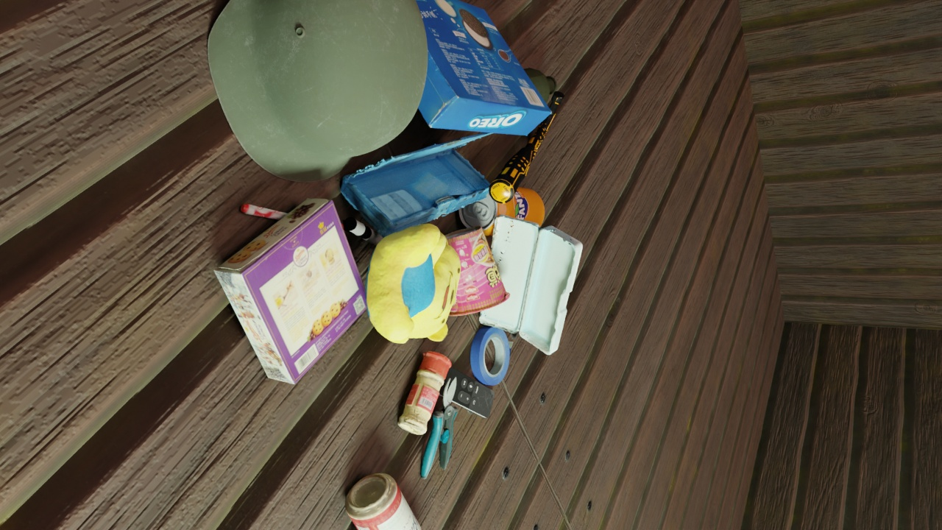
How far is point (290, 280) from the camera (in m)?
0.705
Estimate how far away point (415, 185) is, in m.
0.815
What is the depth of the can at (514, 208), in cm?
104.3
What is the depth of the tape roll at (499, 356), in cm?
107.6
